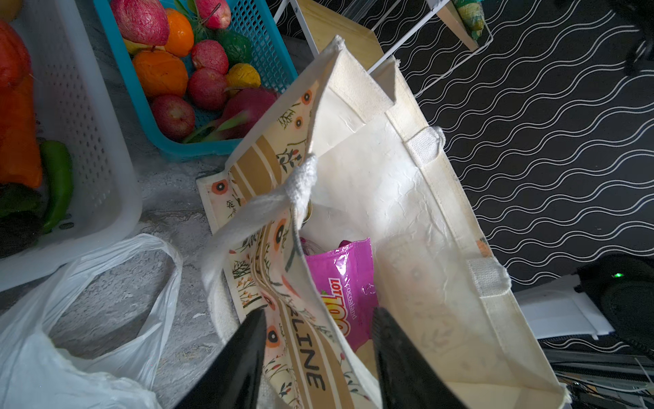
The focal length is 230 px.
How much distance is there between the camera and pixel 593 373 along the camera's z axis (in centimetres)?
53.4

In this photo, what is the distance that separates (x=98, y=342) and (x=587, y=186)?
0.83 meters

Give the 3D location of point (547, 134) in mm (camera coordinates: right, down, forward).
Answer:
(487, -115, 490)

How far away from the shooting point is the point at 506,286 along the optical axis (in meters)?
0.25

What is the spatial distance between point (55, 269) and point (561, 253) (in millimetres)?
828

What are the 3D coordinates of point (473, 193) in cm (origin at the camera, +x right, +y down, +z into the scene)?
(40.4, 0.5, 60.5)

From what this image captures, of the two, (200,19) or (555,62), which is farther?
(555,62)

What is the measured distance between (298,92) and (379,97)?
67mm

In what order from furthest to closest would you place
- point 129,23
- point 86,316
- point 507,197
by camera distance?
point 507,197 → point 129,23 → point 86,316

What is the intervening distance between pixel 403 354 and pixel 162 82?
0.39 meters

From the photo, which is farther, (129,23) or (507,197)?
(507,197)

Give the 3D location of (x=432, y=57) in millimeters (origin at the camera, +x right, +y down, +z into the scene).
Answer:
(291, -328, 596)

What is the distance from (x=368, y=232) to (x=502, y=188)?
0.44 m

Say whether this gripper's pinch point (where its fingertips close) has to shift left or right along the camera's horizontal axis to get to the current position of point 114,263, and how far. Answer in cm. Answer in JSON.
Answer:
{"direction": "left", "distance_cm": 20.4}

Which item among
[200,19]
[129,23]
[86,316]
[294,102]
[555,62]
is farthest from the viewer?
[555,62]

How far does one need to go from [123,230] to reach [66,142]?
14.2 cm

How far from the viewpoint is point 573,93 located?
45.5 centimetres

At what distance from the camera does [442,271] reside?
0.29 meters

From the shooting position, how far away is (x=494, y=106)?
53.7 centimetres

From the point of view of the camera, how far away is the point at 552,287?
32.7 centimetres

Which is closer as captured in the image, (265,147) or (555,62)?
(265,147)

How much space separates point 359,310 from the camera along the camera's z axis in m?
0.28

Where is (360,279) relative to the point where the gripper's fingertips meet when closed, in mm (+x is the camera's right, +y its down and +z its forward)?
(51, 55, 200)

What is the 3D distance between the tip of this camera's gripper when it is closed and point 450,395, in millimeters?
51

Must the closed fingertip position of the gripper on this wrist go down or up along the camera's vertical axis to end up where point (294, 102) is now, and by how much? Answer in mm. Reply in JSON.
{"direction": "up", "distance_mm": 122}

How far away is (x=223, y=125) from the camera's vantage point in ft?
1.11

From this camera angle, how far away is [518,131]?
1.707 feet
